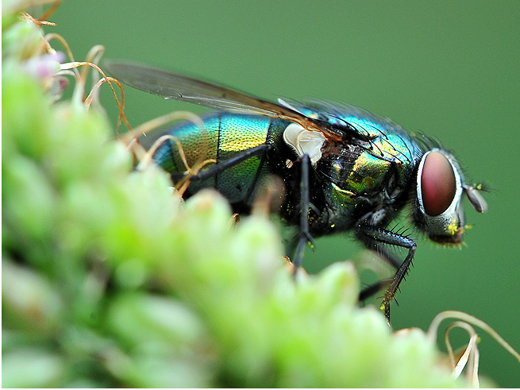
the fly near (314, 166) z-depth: 0.026 m
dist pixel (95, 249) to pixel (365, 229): 0.013 m
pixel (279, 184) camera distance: 0.026 m
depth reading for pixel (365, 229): 0.027 m
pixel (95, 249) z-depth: 0.015 m
